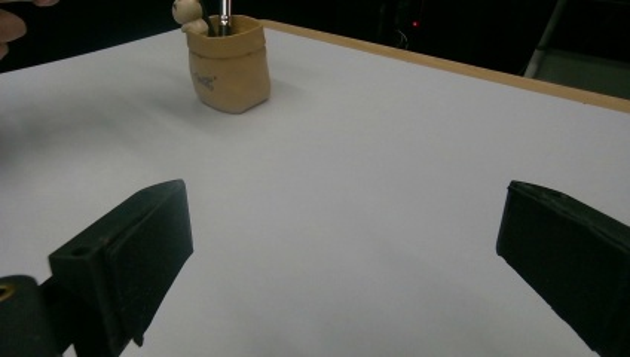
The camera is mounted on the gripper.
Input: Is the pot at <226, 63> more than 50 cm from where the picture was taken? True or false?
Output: false
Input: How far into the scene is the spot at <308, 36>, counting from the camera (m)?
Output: 0.584 m
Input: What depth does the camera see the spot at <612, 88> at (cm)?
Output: 130.1 cm
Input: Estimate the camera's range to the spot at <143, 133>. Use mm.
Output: 305 mm
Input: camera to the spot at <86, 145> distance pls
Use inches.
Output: 11.5 in
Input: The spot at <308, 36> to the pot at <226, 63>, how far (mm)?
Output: 330 mm
